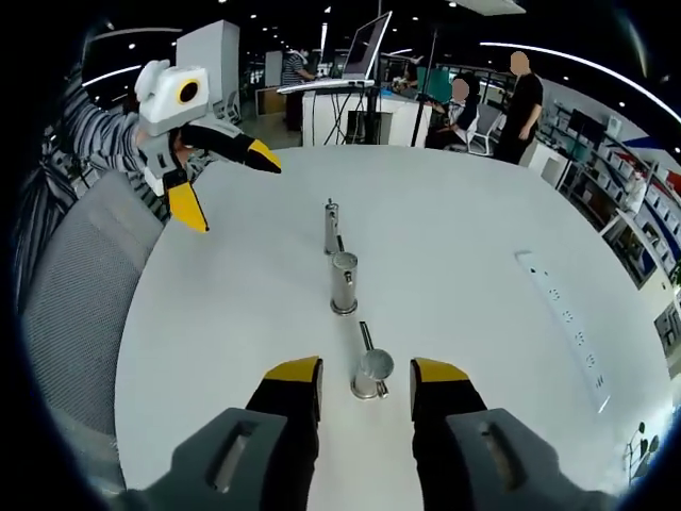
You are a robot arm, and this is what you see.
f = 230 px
How much further away from here is the spot at <463, 119> than the spot at <385, 180>? Round it.
=> about 137 centimeters
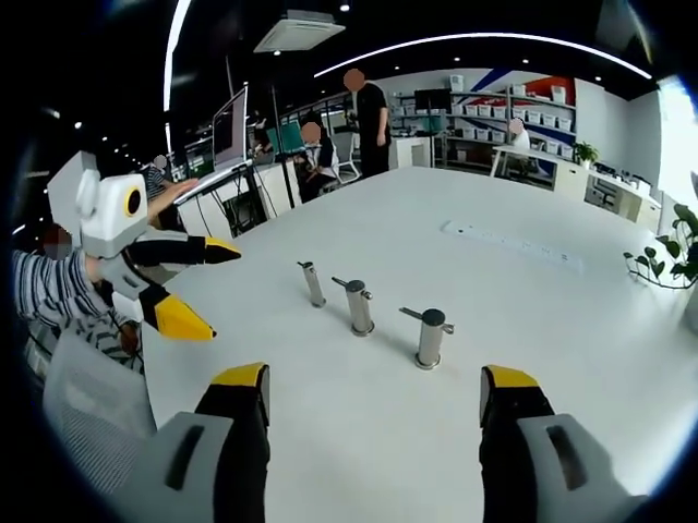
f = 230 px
How much further away from here is the spot at <208, 202> than the spot at <441, 444>? Round it.
=> about 147 centimeters
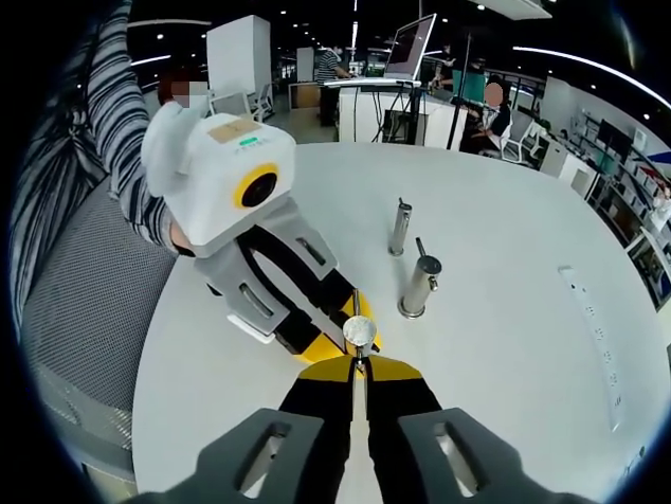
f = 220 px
How much further away from here is the spot at <460, 264> than the spot at <507, 388>? Round it.
=> about 11 centimeters
